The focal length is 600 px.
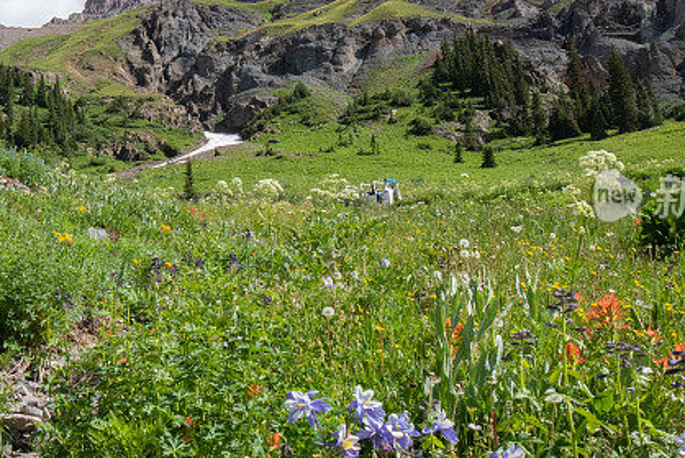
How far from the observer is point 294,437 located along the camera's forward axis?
104 inches

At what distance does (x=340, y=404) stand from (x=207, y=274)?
7.32 feet

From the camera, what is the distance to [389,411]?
136 inches

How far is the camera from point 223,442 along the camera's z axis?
2.59 m

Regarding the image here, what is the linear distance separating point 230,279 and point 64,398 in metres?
1.85

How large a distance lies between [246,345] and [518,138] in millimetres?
67818

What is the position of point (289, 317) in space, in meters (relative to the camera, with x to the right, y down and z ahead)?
(-0.43, 0.68, 4.73)

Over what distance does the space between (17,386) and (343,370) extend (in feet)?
8.92

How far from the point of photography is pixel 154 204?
36.9 feet

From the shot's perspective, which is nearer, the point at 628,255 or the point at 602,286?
the point at 602,286

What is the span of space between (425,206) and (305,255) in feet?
28.8

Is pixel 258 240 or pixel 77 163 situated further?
pixel 77 163

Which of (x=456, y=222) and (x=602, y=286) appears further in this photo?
(x=456, y=222)

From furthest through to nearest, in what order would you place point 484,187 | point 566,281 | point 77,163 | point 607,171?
point 77,163 → point 484,187 → point 607,171 → point 566,281

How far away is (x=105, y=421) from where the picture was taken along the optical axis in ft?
9.08

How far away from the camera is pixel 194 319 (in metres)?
3.56

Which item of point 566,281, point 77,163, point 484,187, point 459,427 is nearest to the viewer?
point 459,427

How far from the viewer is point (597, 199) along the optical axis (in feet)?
30.8

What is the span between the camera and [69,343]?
5510 millimetres

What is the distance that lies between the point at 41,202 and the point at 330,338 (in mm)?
6607

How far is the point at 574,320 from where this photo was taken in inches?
167

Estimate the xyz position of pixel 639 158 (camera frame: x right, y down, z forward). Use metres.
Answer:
(18.78, -4.57, 39.55)

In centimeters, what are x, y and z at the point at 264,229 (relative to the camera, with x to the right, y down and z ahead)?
(-134, -1, 1012)
